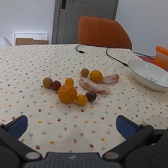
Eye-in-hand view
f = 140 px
> How far from the camera would you say the spot at pixel [56, 145] is? Answer in a sentence.
Seen from the camera, the spot at pixel [56, 145] lies at a depth of 8.0 in.
> Pick the nearer of the spot at pixel [60, 94] and the spot at pixel [80, 0]. Answer in a sentence.
Between the spot at pixel [60, 94] and the spot at pixel [80, 0], the one that comes first in depth is the spot at pixel [60, 94].
> Compare the depth of the spot at pixel [67, 17] and the spot at pixel [144, 44]. Which is farther? Answer in a sentence.
Between the spot at pixel [67, 17] and the spot at pixel [144, 44], the greater distance from the camera belongs to the spot at pixel [67, 17].
> Depth estimate for the spot at pixel [154, 75], please. Answer in a sentence.
In this image, the depth of the spot at pixel [154, 75] is roughly 20.0 in.
> What is the distance between the camera and the spot at pixel [165, 52]? Answer in a sentence.
The estimated depth of the spot at pixel [165, 52] from the camera is 22.3 in.
> The spot at pixel [56, 145] to the spot at pixel [80, 0], how far? Answer in a sentence.
The spot at pixel [56, 145] and the spot at pixel [80, 0] sit about 71.8 in from each other.
